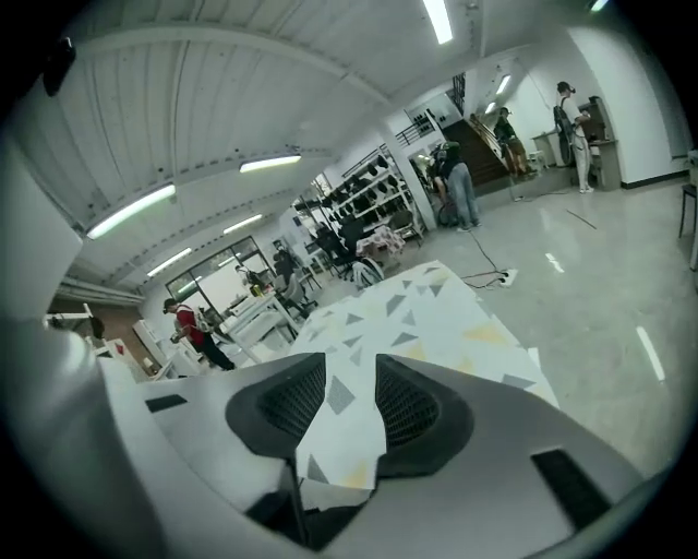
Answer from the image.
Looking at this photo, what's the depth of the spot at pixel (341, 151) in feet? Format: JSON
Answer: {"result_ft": 11.9}
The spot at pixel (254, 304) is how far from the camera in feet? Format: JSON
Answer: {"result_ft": 4.9}
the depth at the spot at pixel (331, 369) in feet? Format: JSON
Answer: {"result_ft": 1.5}
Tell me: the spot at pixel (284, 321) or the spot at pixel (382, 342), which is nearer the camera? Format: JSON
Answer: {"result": "spot at pixel (382, 342)"}
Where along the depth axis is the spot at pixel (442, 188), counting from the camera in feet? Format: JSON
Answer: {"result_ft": 7.7}
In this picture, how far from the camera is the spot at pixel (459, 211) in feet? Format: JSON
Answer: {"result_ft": 7.3}
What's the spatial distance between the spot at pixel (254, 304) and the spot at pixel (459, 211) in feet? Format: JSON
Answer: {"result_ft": 9.9}
